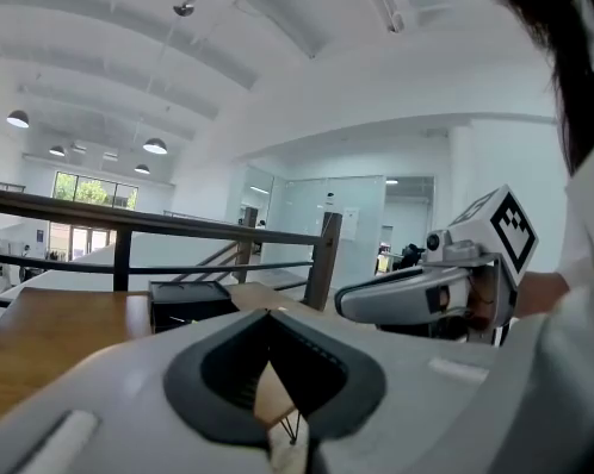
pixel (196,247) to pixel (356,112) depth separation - 0.47 m
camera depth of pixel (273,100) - 2.30 m
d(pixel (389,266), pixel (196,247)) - 5.54 m
